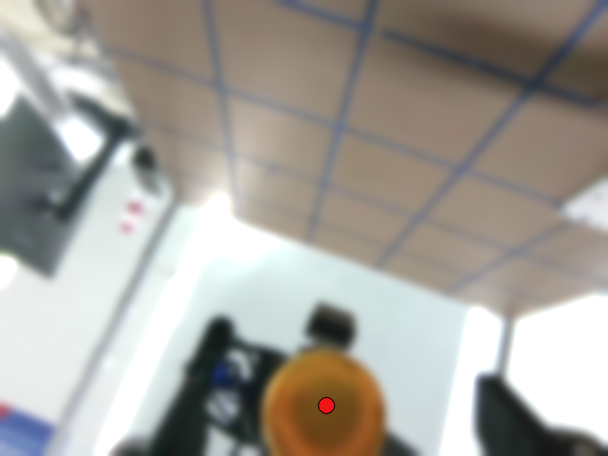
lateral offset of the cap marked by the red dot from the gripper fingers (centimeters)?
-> left: 0.4 cm
